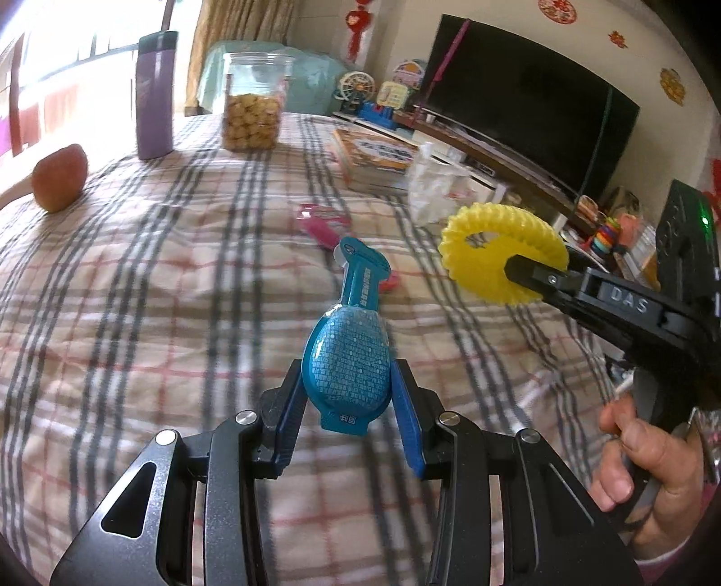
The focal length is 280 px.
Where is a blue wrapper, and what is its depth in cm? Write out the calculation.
Pixel: (347, 361)
Endpoints: (311, 332), (388, 339)
Size in pixels = sqrt((388 - 311)^2 + (339 - 332)^2) = 77 px
True size ≈ 3.4 cm
Depth = focal length * true size / size in pixels = 280 * 3.4 / 77 = 12.4 cm
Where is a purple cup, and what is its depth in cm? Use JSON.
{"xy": [156, 97], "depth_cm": 23.4}
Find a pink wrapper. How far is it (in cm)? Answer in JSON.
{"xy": [322, 221], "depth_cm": 21.0}
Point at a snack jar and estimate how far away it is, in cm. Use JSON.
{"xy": [253, 104], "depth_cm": 29.4}
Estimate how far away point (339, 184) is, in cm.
31.1
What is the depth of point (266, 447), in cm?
7.0
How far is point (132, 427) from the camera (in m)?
0.10
